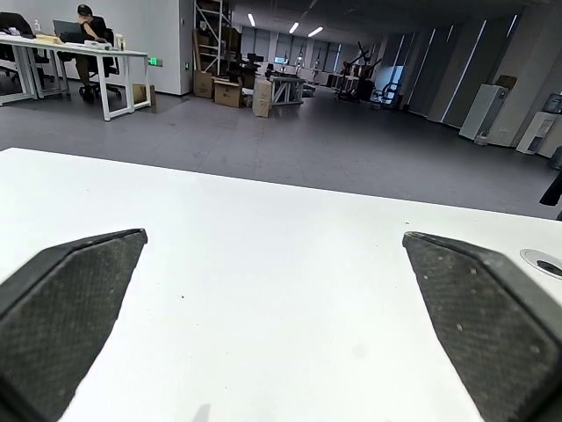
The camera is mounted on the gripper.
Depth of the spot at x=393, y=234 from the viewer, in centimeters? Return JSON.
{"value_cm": 33.0}
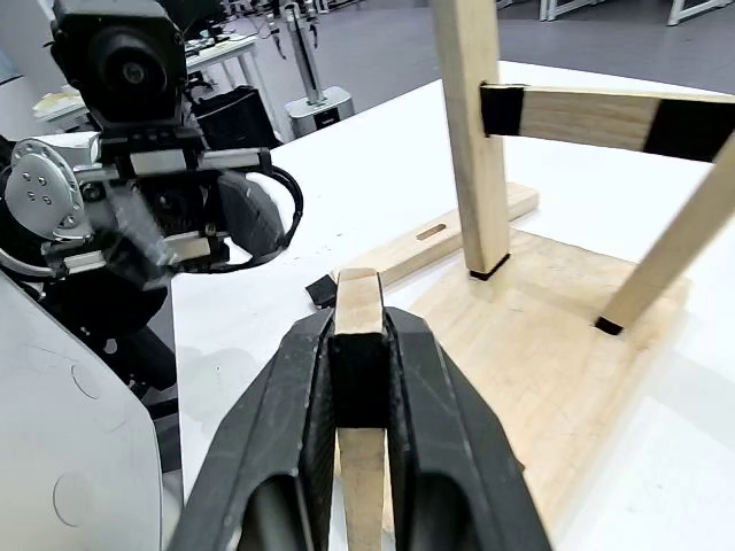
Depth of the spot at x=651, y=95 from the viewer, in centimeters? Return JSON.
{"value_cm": 15.2}
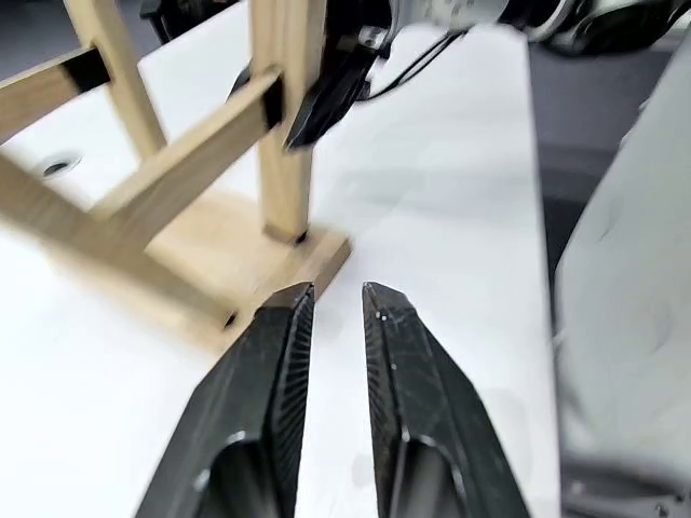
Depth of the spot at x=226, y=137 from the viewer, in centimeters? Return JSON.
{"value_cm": 15.8}
